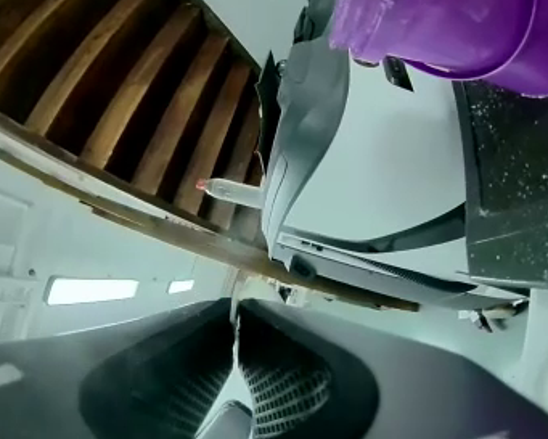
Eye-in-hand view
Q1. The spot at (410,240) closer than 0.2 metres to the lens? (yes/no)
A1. no

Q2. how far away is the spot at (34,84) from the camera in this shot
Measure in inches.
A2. approximately 23.1 inches

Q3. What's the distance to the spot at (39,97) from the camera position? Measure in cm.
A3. approximately 62.9 centimetres

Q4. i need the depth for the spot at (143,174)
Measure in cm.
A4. approximately 104.5 centimetres

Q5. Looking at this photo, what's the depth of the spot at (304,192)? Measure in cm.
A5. approximately 44.1 centimetres

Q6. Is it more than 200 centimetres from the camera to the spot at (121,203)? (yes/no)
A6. no

